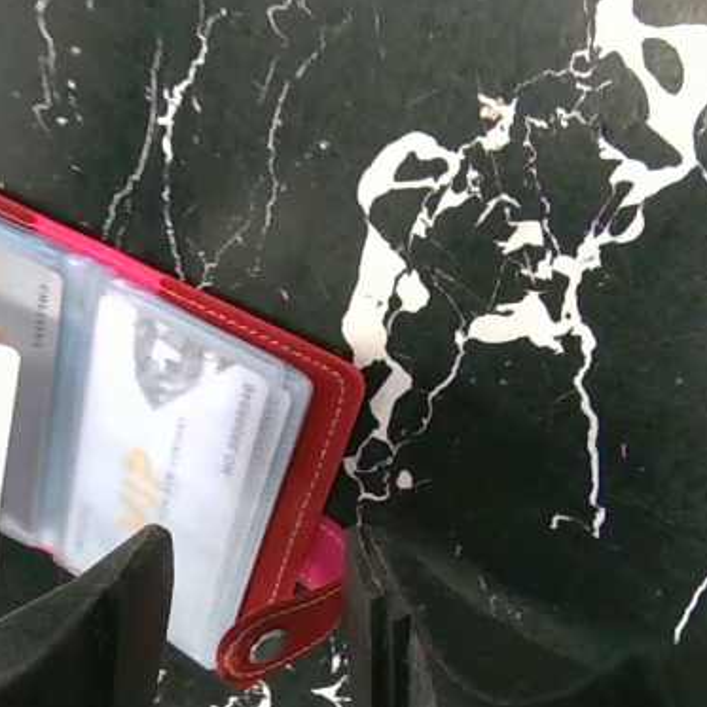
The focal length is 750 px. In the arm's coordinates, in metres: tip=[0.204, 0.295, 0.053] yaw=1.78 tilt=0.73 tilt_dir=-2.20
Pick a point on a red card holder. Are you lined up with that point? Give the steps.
Red card holder: pixel (285, 622)
Where the gripper would land if lowered vertically: (333, 481)
Offset right in the image ≈ 0.004 m
Offset up in the image ≈ -0.021 m
Image right, in the arm's axes = (cos(yaw), sin(yaw)) = (cos(1.78), sin(1.78)) = (-0.208, 0.978)
Image up, in the arm's axes = (-sin(yaw), cos(yaw)) = (-0.978, -0.208)
Move = offset right · image right + offset up · image up = 0.004 · (-0.208, 0.978) + (-0.021) · (-0.978, -0.208) = (0.020, 0.008) m
New position = tip + move = (0.204, 0.295) + (0.020, 0.008) = (0.224, 0.303) m
Length of the move = √(0.020² + 0.008²) = 0.022 m
Lined up (within 0.02 m)? 0.022 ≥ 0.02, so no
